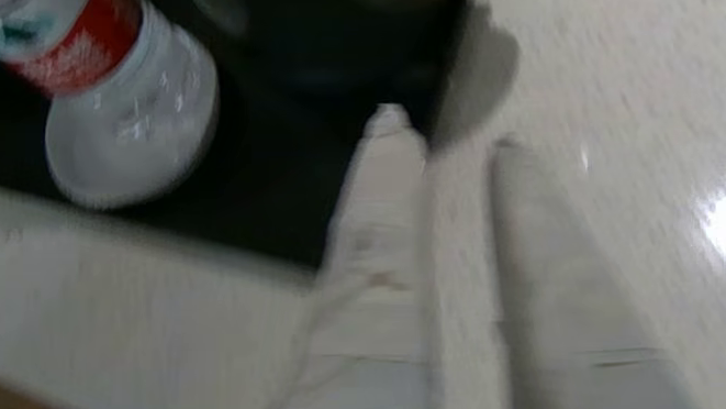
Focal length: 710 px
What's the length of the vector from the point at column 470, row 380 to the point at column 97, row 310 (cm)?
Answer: ~19 cm
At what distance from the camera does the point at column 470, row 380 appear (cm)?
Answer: ~29 cm
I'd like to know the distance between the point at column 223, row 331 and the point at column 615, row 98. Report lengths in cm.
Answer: ~21 cm
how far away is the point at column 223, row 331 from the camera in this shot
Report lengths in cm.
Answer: ~33 cm
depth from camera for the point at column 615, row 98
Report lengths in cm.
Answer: ~31 cm
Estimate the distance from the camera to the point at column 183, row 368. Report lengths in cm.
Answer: ~33 cm
